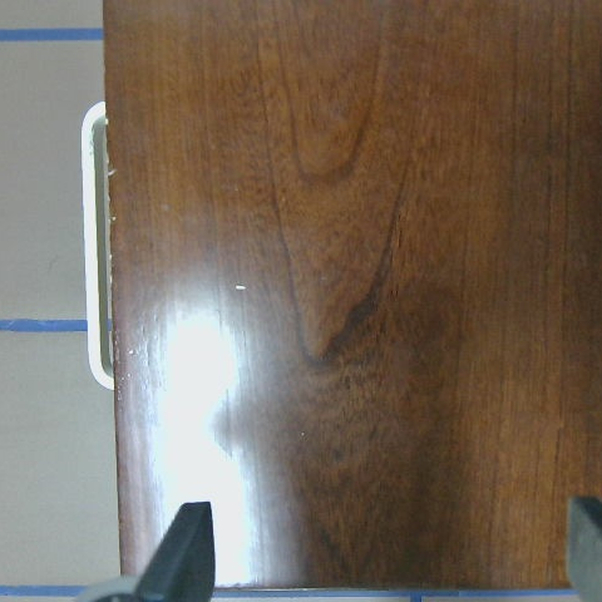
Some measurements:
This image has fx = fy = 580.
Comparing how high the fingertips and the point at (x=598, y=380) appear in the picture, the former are lower.
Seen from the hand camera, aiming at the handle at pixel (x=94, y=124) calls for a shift up.
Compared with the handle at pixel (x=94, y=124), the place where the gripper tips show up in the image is lower.
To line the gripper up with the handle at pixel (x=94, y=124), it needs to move 16.8 cm left.
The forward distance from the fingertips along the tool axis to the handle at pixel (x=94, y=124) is 21.8 cm.
